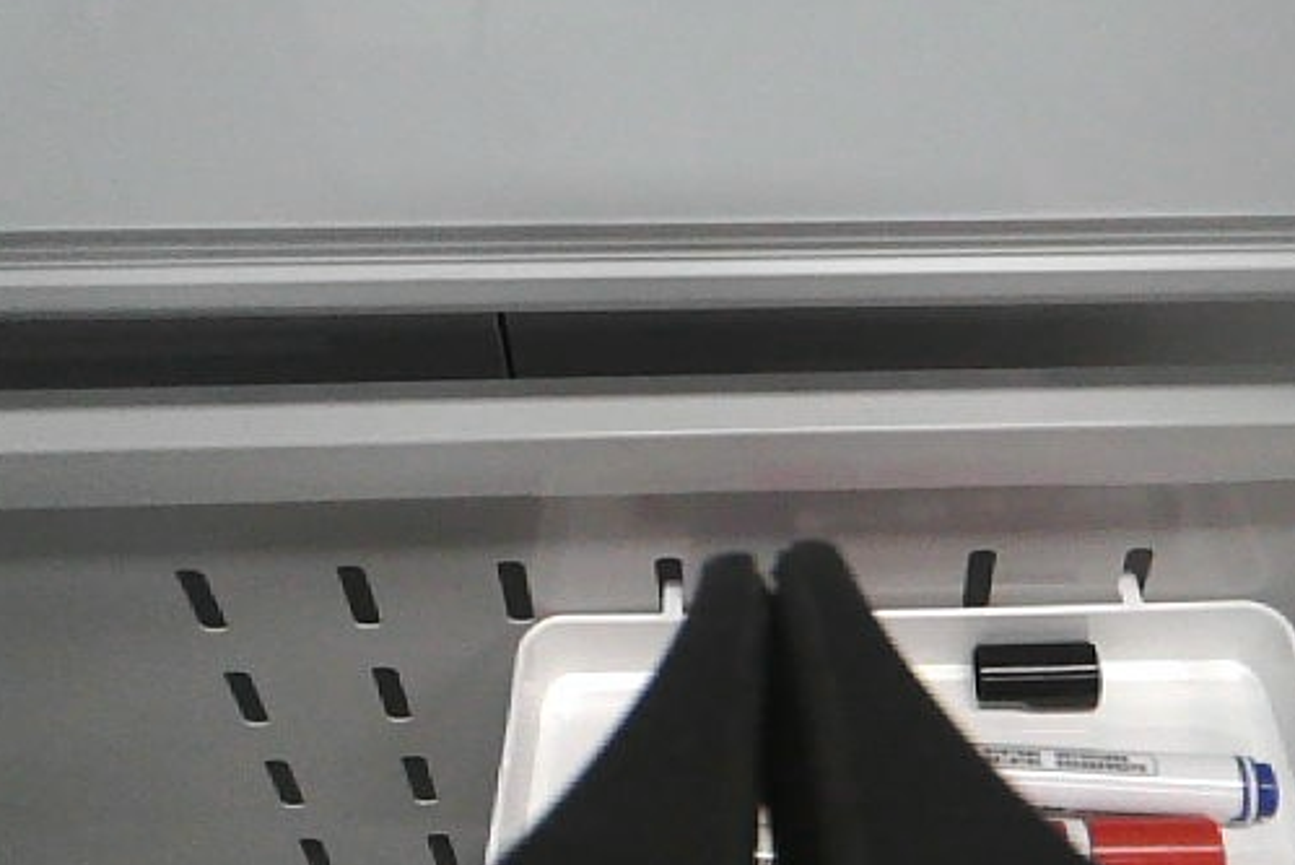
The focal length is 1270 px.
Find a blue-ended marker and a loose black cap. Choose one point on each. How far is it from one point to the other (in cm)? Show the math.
Blue-ended marker: pixel (1122, 775), depth ≈ 30.3 cm
Loose black cap: pixel (1036, 674), depth ≈ 32.5 cm
Gap in the image plane ≈ 2.4 cm
Depth gap = 32.5 − 30.3 = 2.2 cm
Distance = √(gap in the image plane² + depth gap²) = √(2.4² + 2.2²) = 3.3 cm
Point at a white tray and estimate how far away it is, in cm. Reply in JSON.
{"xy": [1293, 728], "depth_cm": 30.9}
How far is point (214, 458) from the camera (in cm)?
28.4
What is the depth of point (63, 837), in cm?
39.4
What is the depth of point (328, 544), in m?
0.32
